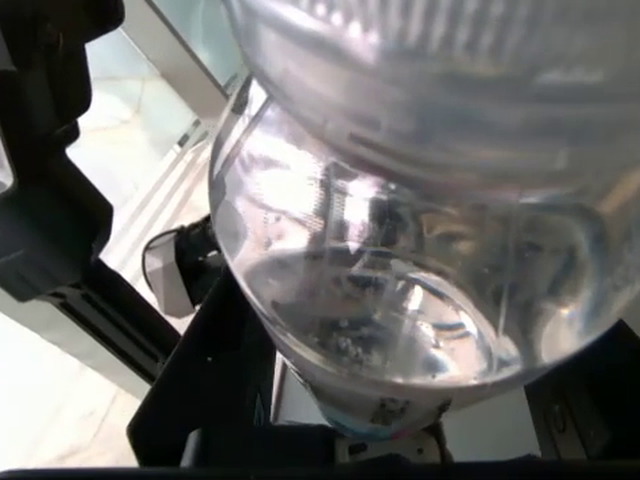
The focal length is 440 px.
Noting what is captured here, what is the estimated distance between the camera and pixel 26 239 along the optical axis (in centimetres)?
28.9

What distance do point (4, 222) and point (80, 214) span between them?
0.041 meters

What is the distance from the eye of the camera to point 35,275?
1.010 feet

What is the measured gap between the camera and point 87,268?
31.5 centimetres

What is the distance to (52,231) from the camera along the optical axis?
29.1cm

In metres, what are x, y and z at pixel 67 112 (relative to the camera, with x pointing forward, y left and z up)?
(0.255, 0.143, 0.073)

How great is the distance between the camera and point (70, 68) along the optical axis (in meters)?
0.239

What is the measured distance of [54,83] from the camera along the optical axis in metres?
0.236

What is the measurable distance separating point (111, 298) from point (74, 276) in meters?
0.034

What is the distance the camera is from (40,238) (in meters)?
0.290

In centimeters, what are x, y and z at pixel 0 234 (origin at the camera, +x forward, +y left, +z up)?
(28.6, 20.1, 0.4)

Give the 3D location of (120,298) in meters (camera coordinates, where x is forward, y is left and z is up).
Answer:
(0.341, 0.151, -0.044)

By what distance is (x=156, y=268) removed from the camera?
0.755 meters

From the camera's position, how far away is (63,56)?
22.8 cm
